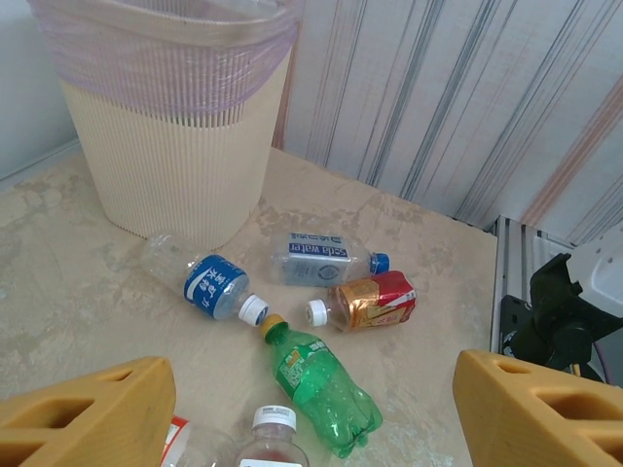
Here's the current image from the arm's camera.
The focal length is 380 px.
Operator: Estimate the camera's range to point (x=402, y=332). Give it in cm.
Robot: 48.5 cm
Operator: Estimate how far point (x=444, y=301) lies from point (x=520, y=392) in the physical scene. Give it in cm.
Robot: 50.1 cm
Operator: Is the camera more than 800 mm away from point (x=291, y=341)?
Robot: no
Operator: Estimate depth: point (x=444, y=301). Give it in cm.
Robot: 53.8 cm
